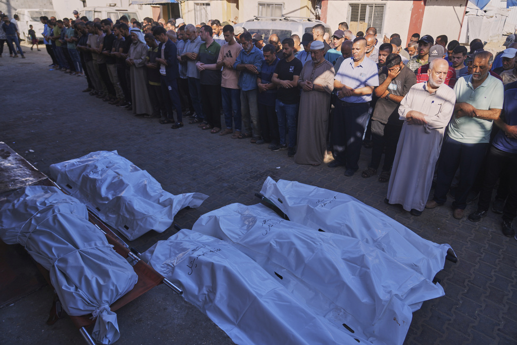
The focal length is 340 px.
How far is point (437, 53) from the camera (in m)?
3.958
